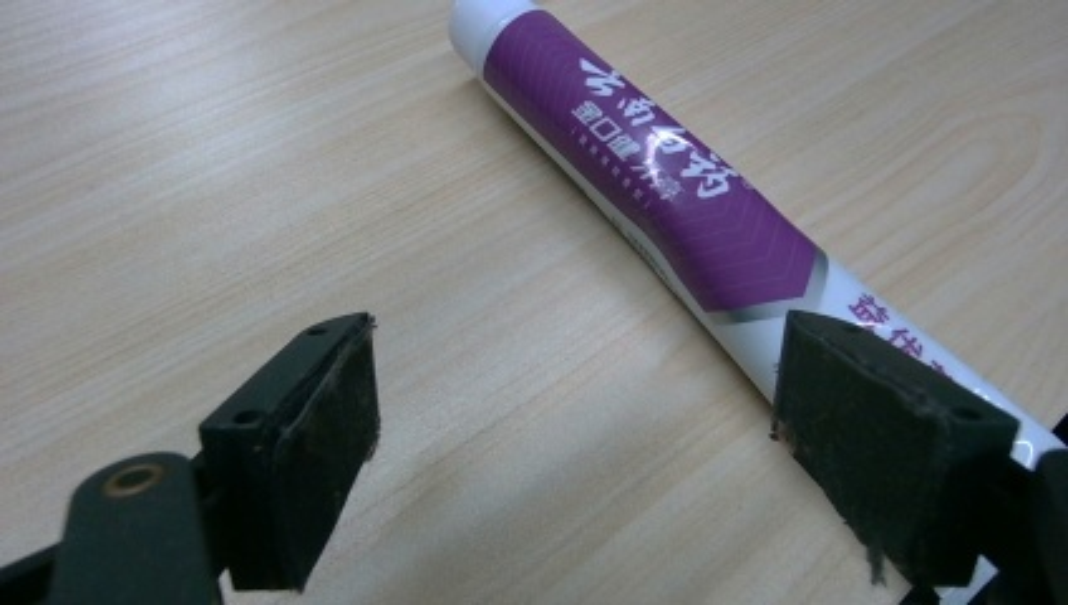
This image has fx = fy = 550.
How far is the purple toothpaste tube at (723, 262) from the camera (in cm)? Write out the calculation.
Real size ≈ 3.2 cm
Edge pixels: (687, 306), (771, 206)
Apparent size = √((771 − 687)² + (306 − 206)²) = 131 px
Distance = focal length × real size / apparent size = 550 × 3.2 / 131 = 13.4 cm
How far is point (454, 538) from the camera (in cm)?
11.7
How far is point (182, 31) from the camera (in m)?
0.199
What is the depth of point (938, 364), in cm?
10.3
